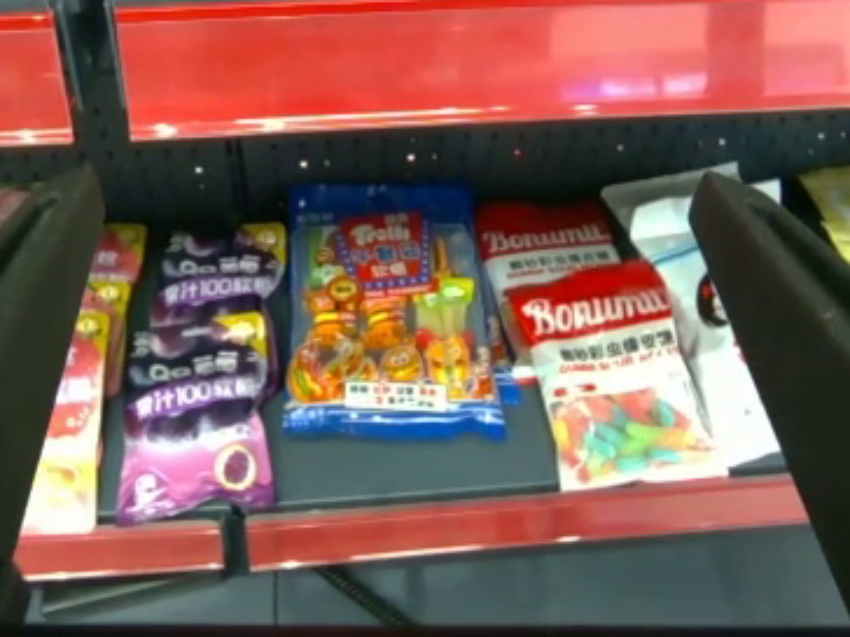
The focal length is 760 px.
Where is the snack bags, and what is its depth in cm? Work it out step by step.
Pixel: (393, 346)
Opposite edges: (293, 311), (484, 311)
Span in the image = 484 - 293 = 191 px
True span: about 15.2 cm
Depth = focal length * true span / span in the image = 760 * 15.2 / 191 = 60.5 cm
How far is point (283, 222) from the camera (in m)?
0.699
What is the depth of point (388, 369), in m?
0.569
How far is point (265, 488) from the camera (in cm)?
52.4
